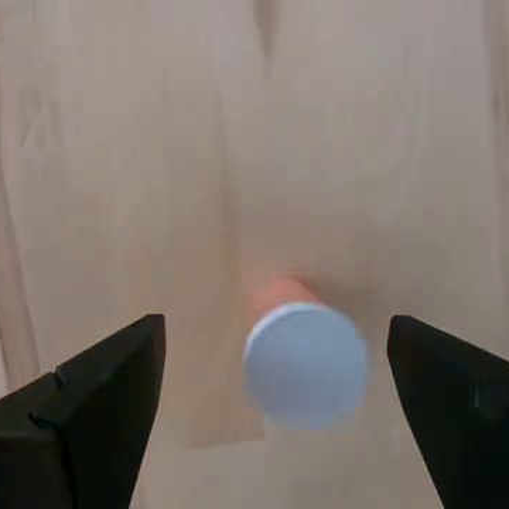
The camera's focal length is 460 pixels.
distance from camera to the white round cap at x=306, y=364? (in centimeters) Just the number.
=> 9.6
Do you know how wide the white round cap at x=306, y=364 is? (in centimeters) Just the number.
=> 2.6
